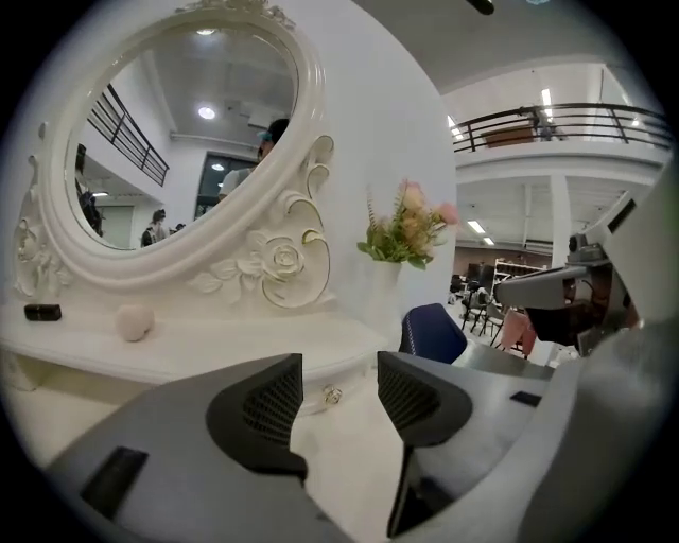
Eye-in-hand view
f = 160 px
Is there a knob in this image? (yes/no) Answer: Yes
